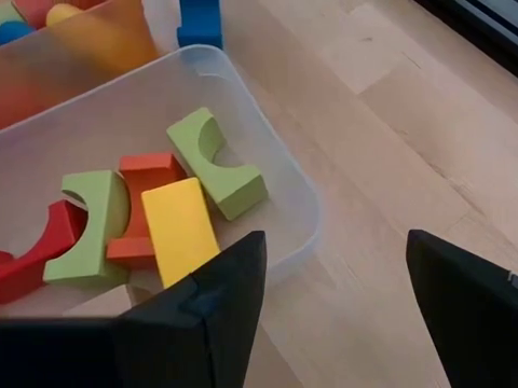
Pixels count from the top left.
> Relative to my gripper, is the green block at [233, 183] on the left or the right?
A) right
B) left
B)
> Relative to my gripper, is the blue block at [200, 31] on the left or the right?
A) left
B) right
A)
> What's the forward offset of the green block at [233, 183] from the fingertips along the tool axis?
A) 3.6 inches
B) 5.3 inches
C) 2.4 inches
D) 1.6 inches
A)
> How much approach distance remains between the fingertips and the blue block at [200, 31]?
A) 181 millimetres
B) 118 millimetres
A)
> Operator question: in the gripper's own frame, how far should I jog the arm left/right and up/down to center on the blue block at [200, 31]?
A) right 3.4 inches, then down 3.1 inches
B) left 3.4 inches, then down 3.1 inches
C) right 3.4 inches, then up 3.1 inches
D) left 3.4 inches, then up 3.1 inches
D)
